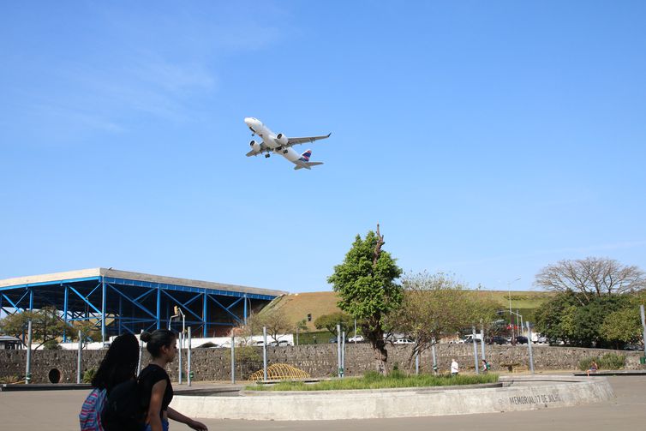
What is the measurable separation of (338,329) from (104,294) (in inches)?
1545

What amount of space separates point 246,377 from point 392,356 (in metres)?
11.9

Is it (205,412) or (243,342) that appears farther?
(243,342)

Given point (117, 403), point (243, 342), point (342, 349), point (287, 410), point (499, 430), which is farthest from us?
point (243, 342)

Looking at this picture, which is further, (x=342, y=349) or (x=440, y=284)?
(x=342, y=349)

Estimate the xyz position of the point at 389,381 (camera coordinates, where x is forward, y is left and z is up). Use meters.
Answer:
(20.23, -2.06, -5.15)

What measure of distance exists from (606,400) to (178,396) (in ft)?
39.7

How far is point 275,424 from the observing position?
586 inches

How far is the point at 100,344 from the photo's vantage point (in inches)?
2365

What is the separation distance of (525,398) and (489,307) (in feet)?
209

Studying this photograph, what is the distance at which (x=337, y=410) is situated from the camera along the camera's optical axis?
51.1 feet

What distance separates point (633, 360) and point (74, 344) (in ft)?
157

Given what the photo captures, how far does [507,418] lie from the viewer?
14523 millimetres

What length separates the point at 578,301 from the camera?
68688mm

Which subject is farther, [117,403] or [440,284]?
[440,284]

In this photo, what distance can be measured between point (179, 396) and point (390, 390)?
5958 millimetres

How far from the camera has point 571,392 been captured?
17.3 meters

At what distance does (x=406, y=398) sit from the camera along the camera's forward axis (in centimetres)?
1569

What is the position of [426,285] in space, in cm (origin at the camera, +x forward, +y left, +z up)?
(3444, -544, -370)

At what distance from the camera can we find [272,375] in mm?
45812

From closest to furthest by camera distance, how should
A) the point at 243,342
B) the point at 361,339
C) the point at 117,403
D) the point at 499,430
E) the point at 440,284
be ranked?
the point at 117,403 < the point at 499,430 < the point at 440,284 < the point at 243,342 < the point at 361,339

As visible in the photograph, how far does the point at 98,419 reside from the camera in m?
5.14

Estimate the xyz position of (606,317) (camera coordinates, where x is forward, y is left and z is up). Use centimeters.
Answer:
(5941, -2574, -927)
